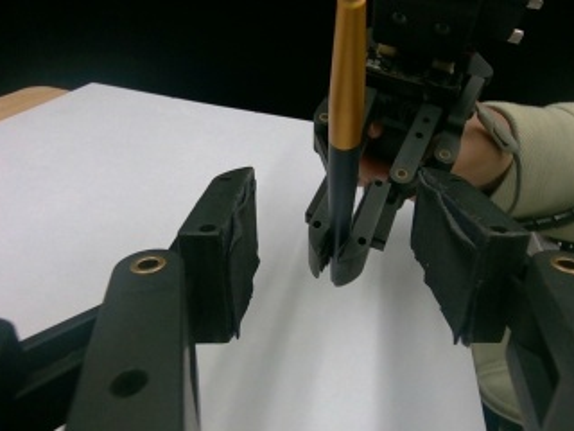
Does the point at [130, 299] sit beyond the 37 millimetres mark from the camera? Yes
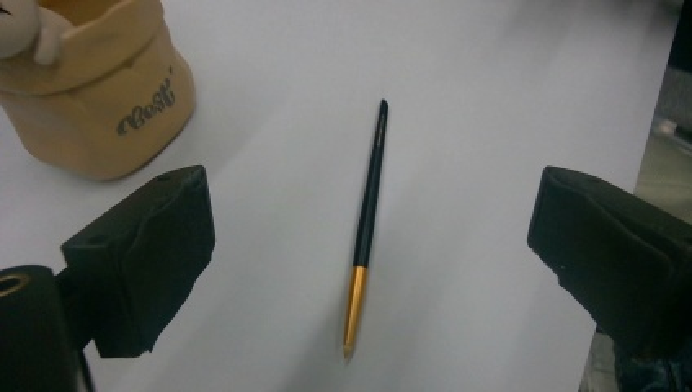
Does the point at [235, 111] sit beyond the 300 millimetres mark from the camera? No
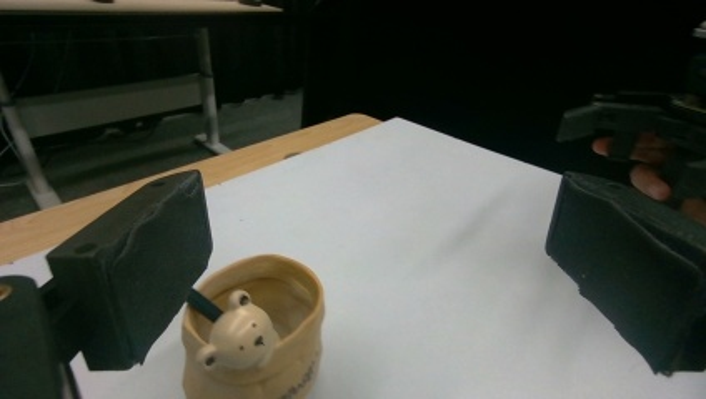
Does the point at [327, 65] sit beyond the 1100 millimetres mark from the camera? Yes
